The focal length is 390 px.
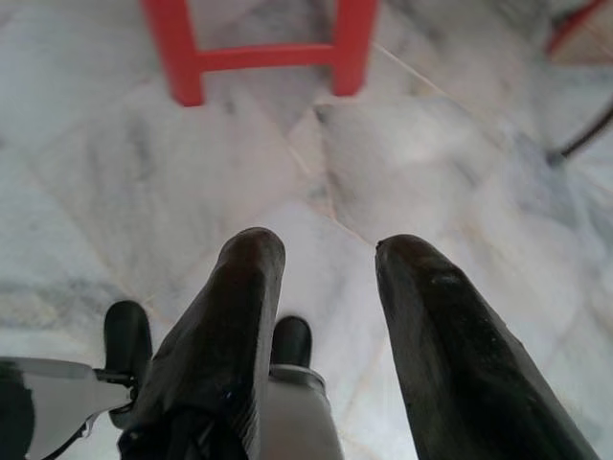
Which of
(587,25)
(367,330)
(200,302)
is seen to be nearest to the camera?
(200,302)

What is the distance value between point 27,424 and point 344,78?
2.013 feet

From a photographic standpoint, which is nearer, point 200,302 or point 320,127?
point 200,302

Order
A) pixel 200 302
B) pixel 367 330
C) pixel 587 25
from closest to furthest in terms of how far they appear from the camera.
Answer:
1. pixel 200 302
2. pixel 587 25
3. pixel 367 330

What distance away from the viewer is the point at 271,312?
80 mm

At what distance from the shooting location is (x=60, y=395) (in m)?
0.36

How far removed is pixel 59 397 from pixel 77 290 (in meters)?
0.31

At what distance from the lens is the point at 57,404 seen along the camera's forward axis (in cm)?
35.9

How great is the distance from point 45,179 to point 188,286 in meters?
0.30

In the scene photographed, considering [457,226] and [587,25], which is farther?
[457,226]

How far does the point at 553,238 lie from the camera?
0.69 m

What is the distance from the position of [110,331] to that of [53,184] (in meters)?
0.27

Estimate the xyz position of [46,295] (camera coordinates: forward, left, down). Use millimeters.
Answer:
(631, 426, 119)

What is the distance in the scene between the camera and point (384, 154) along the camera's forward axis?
27.18 inches

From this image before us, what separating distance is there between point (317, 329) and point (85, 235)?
41.9 cm

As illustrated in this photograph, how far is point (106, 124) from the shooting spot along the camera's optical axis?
0.67 meters

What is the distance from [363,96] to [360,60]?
0.10 m

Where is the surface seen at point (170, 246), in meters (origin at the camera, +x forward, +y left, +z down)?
(0.647, 0.226, 0.039)

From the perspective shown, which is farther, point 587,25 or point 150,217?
point 150,217

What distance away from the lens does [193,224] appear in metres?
0.65

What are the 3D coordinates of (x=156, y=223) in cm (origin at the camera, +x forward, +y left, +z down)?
(65.1, 25.2, 0.0)

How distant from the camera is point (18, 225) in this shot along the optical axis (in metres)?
0.64

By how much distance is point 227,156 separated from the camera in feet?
2.21
